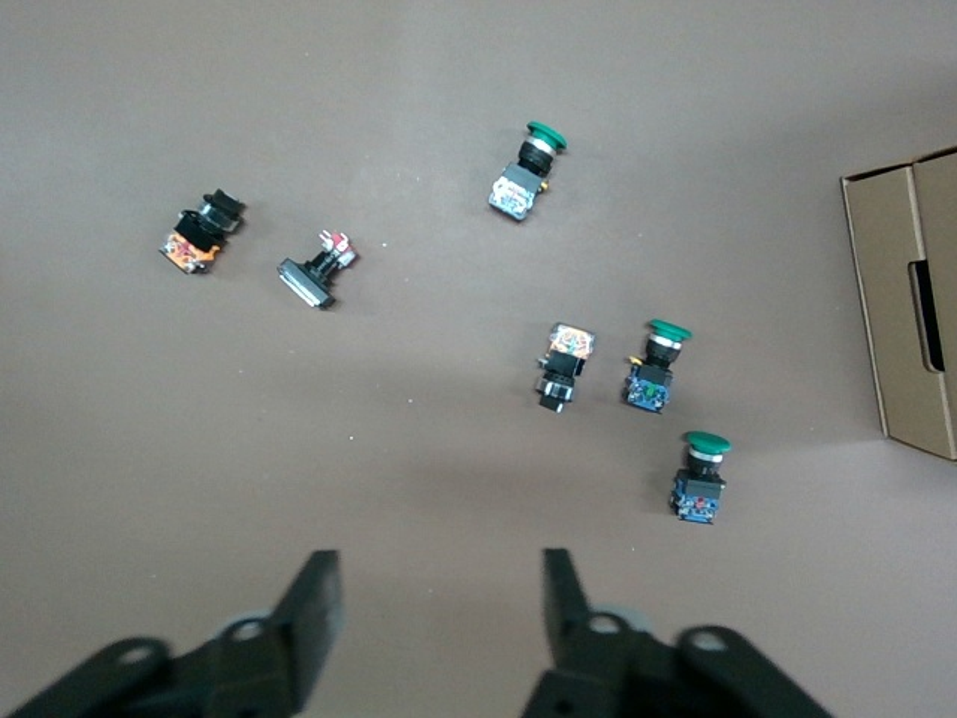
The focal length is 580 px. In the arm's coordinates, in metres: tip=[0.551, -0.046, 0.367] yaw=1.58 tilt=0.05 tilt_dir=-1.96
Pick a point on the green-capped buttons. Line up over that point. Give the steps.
Green-capped buttons: at (700, 474)
Spot straight below the gripper: (486, 387)
Gap right in the image ≈ 0.193 m
Gap up in the image ≈ -0.079 m
Image right, in the arm's axes = (cos(yaw), sin(yaw)) = (cos(1.58), sin(1.58)) = (-0.009, 1.000)
Image up, in the arm's axes = (-sin(yaw), cos(yaw)) = (-1.000, -0.009)
Move = gap right · image right + gap up · image up = 0.193 · (-0.009, 1.000) + (-0.079) · (-1.000, -0.009) = (0.077, 0.194) m
Target = tip + move = (0.551, -0.046) + (0.077, 0.194) = (0.628, 0.148) m
Distance to move = √(0.077² + 0.194²) = 0.209 m
Lined up to begin with (within 0.02 m)? 0.209 ≥ 0.02, so no
